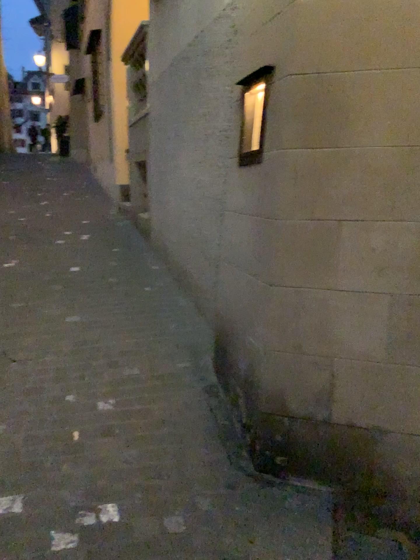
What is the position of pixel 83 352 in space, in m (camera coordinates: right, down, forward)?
(-0.85, 0.53, 3.14)

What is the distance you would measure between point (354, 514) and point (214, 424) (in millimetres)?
791

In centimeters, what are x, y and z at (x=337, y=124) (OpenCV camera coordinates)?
(54, -63, 196)

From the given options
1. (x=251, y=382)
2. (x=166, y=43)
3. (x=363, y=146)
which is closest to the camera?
(x=363, y=146)

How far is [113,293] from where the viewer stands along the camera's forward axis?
13.7ft

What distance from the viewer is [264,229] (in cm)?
212

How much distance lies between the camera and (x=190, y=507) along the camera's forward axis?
1.94 metres

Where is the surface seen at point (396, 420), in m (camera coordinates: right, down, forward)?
(0.80, 0.63, 2.00)

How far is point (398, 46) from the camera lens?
185 cm

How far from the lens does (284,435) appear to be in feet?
7.12

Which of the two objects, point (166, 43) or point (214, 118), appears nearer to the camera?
point (214, 118)

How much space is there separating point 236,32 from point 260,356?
1.90 meters

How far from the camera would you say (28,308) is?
3.80 metres

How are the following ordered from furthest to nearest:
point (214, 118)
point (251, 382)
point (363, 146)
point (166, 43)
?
point (166, 43)
point (214, 118)
point (251, 382)
point (363, 146)

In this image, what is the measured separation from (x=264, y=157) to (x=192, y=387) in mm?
1444

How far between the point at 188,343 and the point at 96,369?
2.25 feet

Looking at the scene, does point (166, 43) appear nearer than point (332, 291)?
No

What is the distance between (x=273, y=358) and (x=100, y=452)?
0.94 metres

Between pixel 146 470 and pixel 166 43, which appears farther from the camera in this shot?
pixel 166 43

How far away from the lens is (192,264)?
385 centimetres

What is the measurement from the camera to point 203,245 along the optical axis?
346 centimetres

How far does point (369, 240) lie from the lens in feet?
6.45

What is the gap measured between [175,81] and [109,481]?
10.5ft
